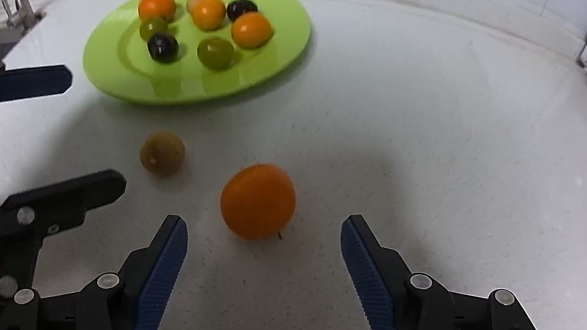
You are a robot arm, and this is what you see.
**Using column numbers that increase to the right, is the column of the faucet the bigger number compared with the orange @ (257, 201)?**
no

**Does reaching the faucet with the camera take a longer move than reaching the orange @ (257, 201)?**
yes

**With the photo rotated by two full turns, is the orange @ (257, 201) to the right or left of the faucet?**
right

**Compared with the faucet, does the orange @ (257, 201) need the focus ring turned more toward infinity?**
no

